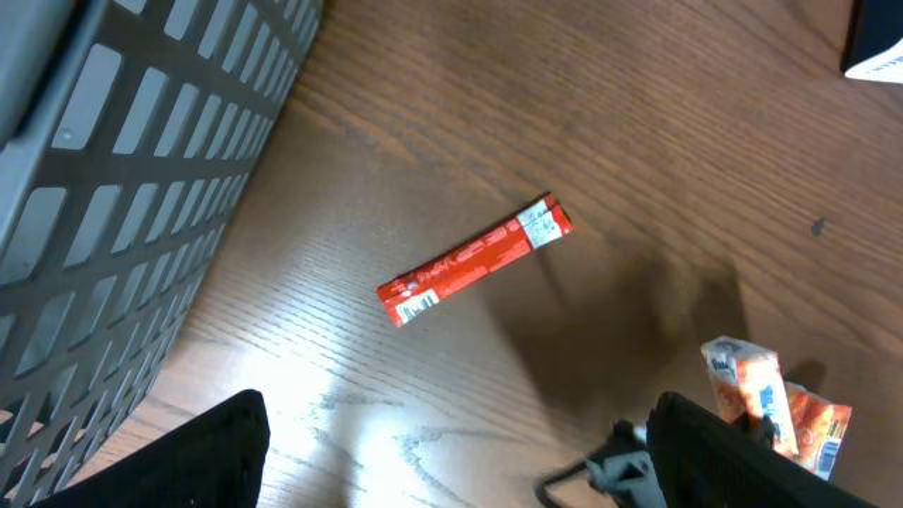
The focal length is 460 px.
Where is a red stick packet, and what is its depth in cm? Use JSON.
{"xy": [534, 226], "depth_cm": 35.7}
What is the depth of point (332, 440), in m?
0.376
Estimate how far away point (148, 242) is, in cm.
17.9
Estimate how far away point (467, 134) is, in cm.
34.9
